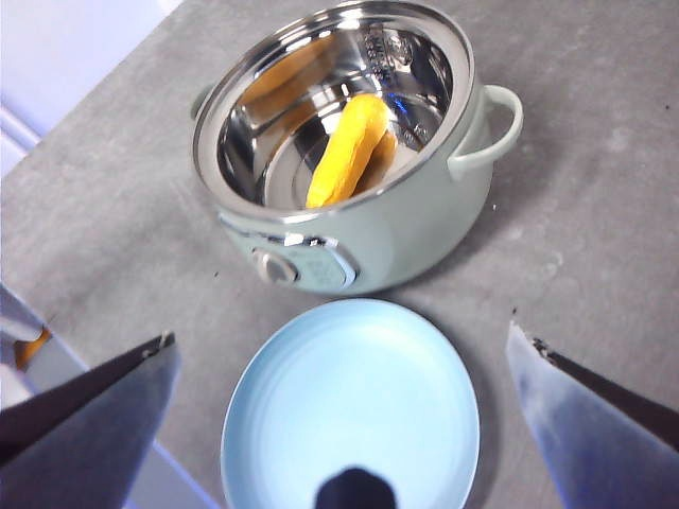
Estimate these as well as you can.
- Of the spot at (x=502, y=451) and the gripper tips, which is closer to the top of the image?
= the gripper tips
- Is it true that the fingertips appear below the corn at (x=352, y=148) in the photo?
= yes
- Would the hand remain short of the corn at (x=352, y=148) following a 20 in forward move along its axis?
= no
